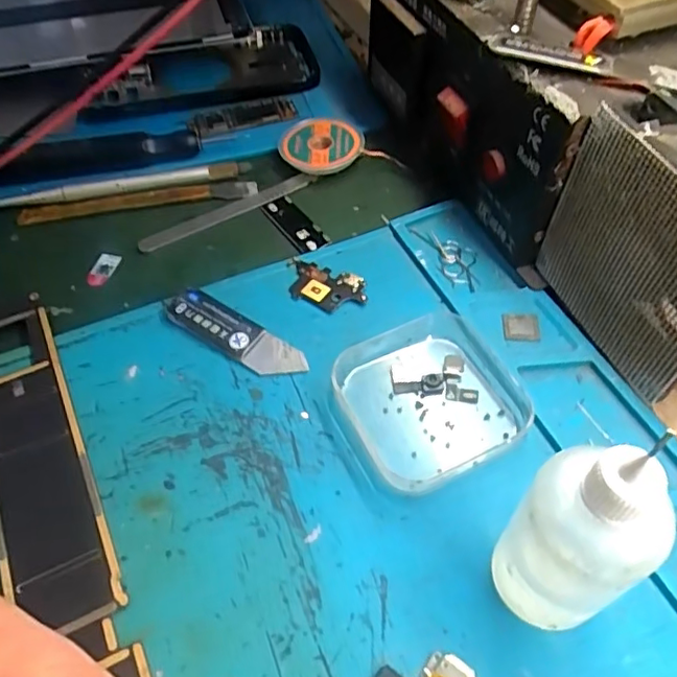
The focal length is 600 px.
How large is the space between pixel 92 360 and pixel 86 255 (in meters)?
0.066

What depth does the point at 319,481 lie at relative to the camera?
21.8cm

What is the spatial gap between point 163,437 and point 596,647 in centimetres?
16.3

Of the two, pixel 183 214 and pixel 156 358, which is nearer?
pixel 156 358

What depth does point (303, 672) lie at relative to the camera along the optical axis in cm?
18.2

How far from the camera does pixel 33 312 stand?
26.3 centimetres

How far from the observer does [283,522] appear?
0.687ft

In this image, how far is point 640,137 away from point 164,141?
0.761ft

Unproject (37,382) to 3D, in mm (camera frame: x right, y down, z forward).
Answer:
(-122, 18, 243)

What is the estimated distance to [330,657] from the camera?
184 millimetres

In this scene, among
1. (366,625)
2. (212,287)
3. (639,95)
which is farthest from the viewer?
(212,287)

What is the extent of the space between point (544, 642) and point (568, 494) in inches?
2.54

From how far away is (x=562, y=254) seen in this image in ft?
0.829

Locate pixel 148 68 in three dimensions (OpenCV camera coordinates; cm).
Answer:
(-11.7, -16.7, 37.1)

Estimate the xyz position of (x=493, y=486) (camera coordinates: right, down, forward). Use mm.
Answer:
(55, 53, 214)

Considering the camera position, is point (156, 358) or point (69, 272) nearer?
point (156, 358)

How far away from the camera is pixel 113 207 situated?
31.0cm

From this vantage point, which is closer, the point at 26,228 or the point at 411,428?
the point at 411,428

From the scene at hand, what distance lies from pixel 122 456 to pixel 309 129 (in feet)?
0.649

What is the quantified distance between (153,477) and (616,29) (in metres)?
0.234

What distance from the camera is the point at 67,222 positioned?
1.009 feet

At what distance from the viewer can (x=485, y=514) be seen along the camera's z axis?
0.208 metres

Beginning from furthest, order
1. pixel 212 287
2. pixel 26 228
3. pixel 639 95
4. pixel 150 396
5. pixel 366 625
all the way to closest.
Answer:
1. pixel 26 228
2. pixel 212 287
3. pixel 150 396
4. pixel 639 95
5. pixel 366 625
